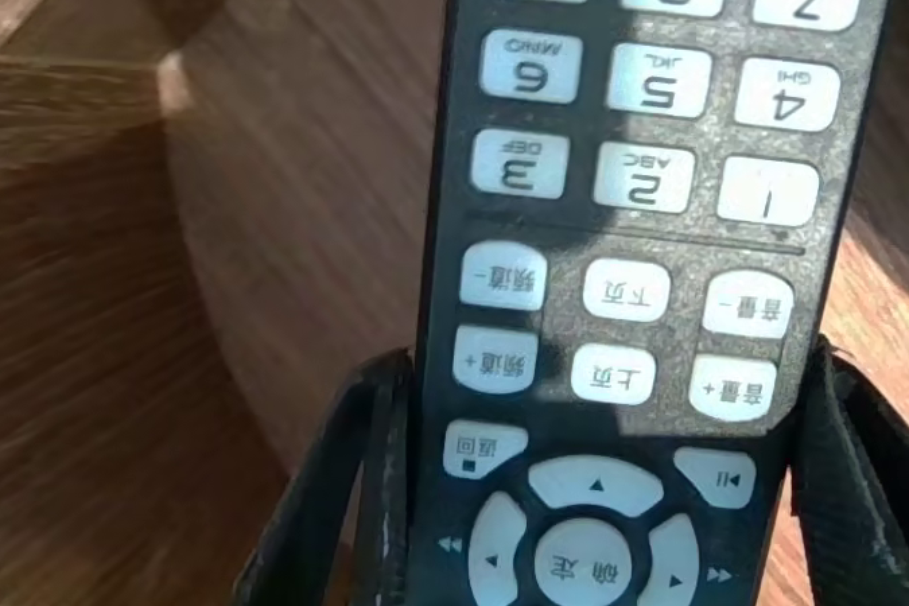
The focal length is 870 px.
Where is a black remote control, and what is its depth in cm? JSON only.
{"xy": [663, 20], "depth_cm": 9.2}
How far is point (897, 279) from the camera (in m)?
0.185
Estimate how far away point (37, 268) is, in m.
0.147
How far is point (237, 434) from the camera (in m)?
0.201
